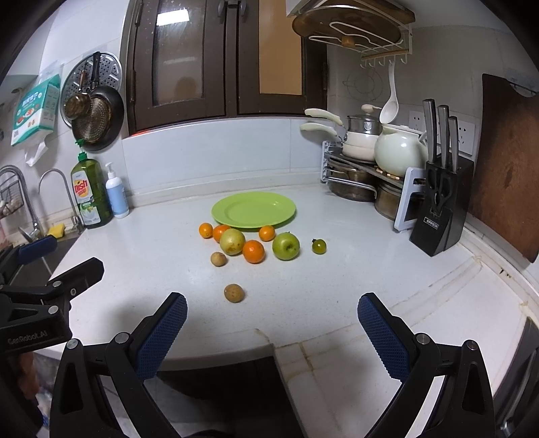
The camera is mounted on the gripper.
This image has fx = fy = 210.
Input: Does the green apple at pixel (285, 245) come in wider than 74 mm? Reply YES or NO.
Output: NO
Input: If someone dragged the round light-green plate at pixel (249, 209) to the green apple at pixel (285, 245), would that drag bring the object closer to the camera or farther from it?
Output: Closer
